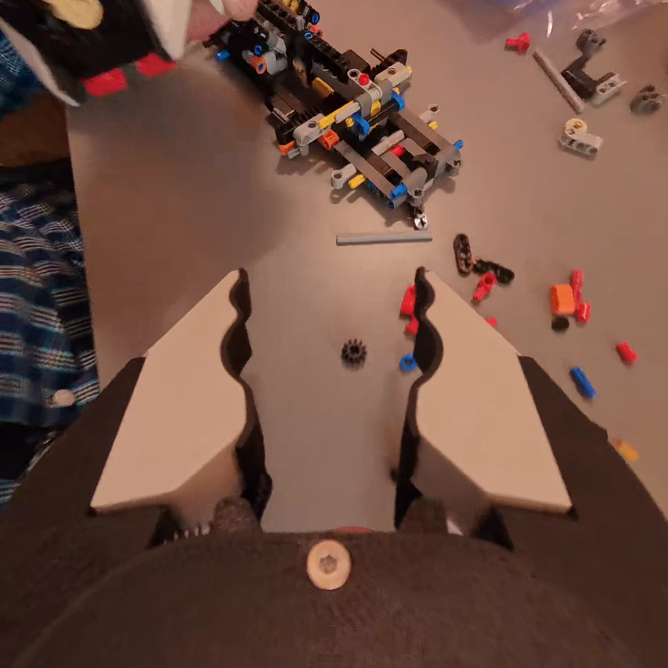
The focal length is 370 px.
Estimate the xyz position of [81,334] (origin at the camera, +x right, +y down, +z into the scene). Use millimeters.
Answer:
(-144, -2, 213)

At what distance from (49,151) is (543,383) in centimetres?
76.3

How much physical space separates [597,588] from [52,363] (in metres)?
0.230

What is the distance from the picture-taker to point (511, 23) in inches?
9.75

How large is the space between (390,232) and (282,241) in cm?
6.4

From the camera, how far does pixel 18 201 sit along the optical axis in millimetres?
286

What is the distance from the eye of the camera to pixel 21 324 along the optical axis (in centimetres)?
18.2

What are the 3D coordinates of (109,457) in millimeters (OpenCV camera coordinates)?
(-40, 21, 69)

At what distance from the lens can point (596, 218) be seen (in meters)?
0.212

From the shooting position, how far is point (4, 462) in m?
0.173

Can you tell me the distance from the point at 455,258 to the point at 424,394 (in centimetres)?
14.8

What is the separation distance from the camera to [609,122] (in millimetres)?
226

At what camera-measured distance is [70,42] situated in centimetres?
8.2

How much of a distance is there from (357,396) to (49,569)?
0.491 feet

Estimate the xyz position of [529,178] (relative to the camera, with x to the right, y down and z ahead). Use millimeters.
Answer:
(120, -96, 220)

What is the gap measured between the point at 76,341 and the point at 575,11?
38.6 cm

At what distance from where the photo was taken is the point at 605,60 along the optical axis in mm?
237

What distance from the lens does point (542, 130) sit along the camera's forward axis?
22.7 centimetres
